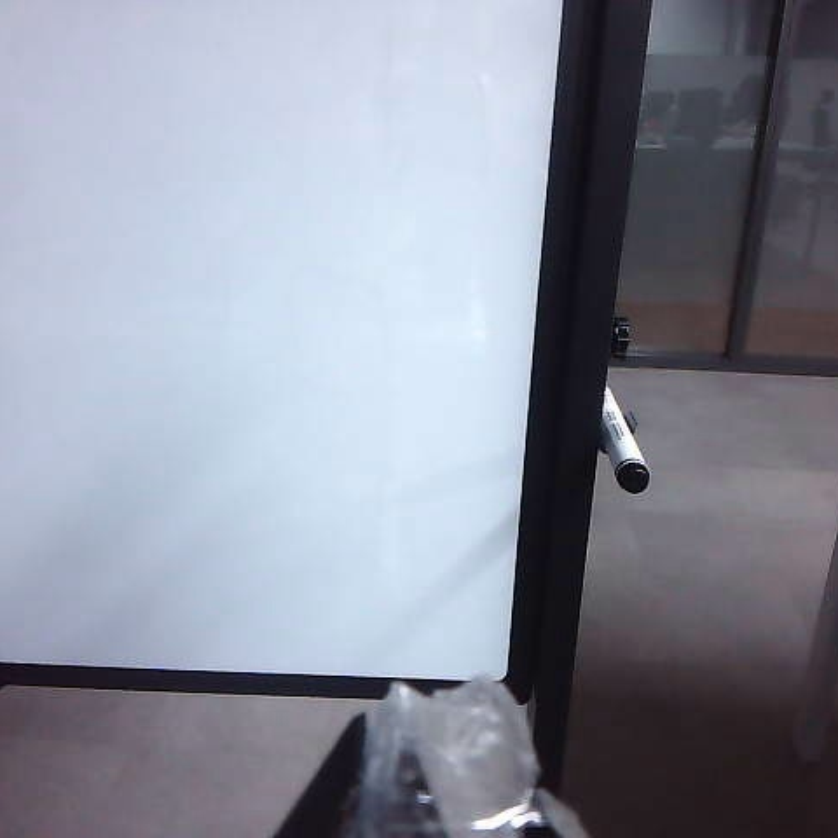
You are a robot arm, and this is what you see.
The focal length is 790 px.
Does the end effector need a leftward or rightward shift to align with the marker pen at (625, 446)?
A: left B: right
B
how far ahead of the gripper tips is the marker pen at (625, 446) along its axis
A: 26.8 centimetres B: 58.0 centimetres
A
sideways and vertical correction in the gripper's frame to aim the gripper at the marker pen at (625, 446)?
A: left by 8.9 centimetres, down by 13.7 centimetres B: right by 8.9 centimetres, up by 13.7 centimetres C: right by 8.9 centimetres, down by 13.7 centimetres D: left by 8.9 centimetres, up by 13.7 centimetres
C
